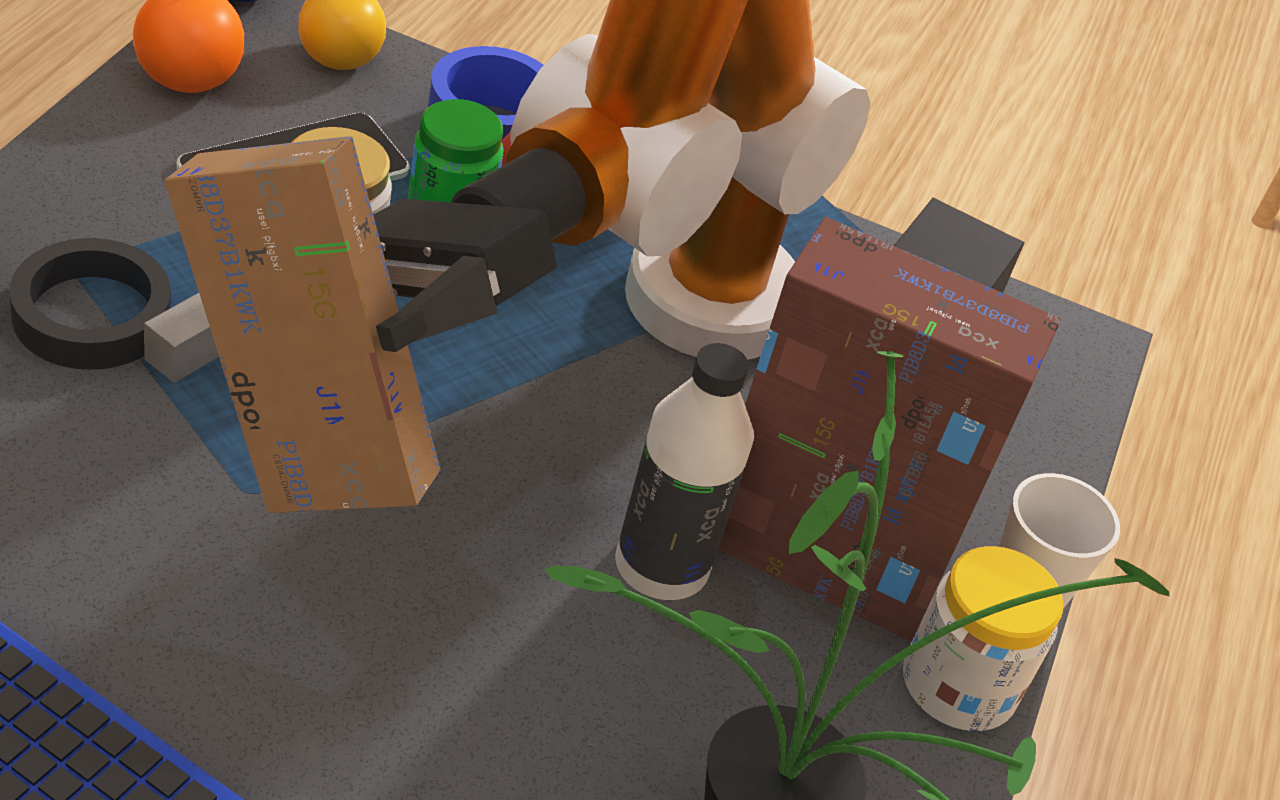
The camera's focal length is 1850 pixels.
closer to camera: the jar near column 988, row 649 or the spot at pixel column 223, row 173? the spot at pixel column 223, row 173
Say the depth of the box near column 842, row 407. The camera is 106.2 cm from the box near column 842, row 407.
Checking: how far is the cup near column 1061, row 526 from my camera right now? That's 118.2 cm.
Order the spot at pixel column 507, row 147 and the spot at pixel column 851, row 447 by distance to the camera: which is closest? The nearer one is the spot at pixel column 851, row 447.
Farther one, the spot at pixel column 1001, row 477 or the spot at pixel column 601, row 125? I'd go with the spot at pixel column 1001, row 477.
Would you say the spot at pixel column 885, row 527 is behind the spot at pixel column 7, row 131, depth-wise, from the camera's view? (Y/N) N
